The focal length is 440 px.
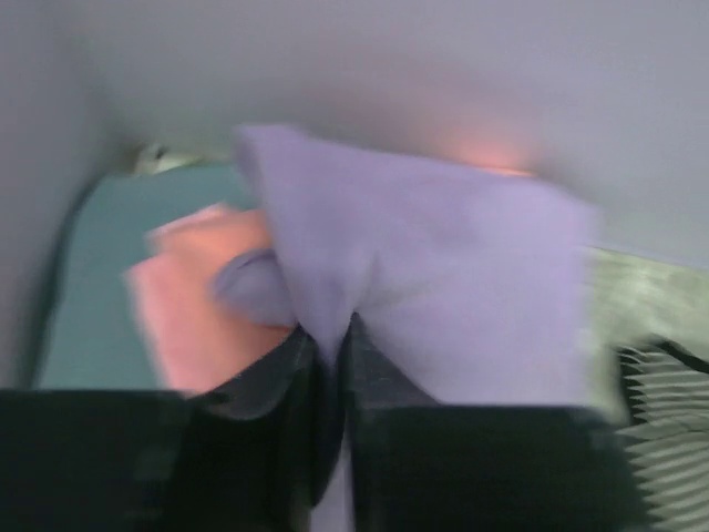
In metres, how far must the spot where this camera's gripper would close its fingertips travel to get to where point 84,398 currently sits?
0.113

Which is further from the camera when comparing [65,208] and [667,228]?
[667,228]

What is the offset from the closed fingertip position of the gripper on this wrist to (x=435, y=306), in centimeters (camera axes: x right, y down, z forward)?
(4.9, 0.2, 7.7)

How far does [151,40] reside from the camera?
226mm

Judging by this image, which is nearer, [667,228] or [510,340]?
[510,340]

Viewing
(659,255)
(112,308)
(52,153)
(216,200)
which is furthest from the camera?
(659,255)

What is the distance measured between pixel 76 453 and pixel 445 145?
281 millimetres

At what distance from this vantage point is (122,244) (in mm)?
261

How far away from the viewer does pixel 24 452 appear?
32 millimetres

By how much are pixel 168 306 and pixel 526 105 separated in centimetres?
22.5

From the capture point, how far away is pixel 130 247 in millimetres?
260

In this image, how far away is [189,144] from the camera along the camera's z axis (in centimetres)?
32.4

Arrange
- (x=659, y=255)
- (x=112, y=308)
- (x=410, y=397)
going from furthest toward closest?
(x=659, y=255) > (x=112, y=308) > (x=410, y=397)

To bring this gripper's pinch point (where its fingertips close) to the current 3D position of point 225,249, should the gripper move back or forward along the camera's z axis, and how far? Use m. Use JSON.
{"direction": "forward", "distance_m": 0.088}

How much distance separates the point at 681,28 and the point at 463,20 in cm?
8.7

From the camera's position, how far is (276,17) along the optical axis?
0.656ft

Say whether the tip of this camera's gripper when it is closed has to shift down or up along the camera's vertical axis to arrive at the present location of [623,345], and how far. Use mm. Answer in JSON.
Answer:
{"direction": "down", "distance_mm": 52}

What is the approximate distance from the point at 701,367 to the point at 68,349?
51.7 cm

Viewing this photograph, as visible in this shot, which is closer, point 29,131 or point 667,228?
point 29,131

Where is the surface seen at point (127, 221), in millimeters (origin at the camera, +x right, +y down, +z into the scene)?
(-140, -30, 268)

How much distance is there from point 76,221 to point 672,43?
0.324 m

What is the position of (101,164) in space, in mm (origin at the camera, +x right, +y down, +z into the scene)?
(-167, -69, 285)

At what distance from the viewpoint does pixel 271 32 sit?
0.209 meters

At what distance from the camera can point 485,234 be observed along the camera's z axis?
25.6cm

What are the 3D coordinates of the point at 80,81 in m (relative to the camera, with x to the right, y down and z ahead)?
(-0.153, -0.105, 0.241)

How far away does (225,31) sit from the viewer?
8.38 inches

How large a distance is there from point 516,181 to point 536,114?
4.8 cm
